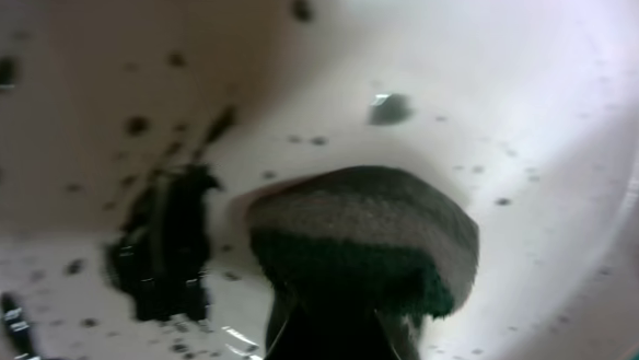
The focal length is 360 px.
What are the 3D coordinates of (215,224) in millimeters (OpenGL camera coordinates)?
(-24, -10, -82)

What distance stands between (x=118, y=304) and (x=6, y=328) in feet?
0.073

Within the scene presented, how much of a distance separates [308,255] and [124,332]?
0.049 m

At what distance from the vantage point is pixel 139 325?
88 mm

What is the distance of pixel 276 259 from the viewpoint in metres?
0.086

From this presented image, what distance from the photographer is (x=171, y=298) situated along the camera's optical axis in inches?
3.43

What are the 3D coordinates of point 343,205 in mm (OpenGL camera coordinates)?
(6, -6, -84)

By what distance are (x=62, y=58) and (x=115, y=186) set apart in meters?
0.025

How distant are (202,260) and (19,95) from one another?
0.154 feet

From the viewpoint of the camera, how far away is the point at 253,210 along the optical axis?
0.083 metres

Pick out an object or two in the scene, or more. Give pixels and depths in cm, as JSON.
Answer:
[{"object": "grey-green sponge", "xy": [361, 231], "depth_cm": 8.6}]

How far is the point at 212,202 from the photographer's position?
0.260 feet

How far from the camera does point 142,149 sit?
0.228ft

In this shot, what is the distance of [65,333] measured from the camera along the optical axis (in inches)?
3.31

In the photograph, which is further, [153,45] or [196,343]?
[196,343]

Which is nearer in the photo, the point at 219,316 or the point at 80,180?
the point at 80,180

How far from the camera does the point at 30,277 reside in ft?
0.245
